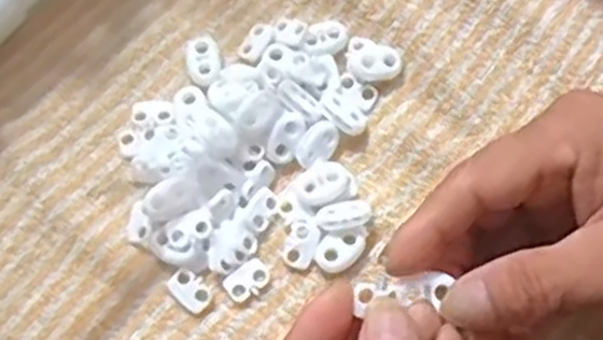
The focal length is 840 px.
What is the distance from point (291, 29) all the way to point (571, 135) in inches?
5.55

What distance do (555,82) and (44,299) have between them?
0.771 feet

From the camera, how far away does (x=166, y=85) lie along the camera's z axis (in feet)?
1.222

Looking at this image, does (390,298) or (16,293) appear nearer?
(390,298)

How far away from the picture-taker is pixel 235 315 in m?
0.340

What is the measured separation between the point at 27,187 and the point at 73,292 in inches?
1.97

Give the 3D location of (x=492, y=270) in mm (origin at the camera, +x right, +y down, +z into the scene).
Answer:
(63, 33, 283)

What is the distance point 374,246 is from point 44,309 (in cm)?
13.7

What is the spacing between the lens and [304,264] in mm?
344

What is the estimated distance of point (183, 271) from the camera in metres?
0.342

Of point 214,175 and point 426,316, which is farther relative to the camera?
point 214,175

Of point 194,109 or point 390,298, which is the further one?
point 194,109

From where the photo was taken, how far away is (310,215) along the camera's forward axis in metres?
0.347

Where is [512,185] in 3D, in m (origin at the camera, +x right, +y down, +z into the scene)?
(0.069, 0.005, 0.278)

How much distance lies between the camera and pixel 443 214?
0.287m

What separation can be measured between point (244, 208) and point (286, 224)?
19mm

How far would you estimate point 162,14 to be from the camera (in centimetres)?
38.4

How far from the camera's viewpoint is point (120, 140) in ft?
1.190

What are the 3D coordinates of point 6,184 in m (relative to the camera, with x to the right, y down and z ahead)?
(-0.126, 0.006, 0.357)

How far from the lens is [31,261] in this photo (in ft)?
1.144

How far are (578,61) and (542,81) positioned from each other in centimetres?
1.8
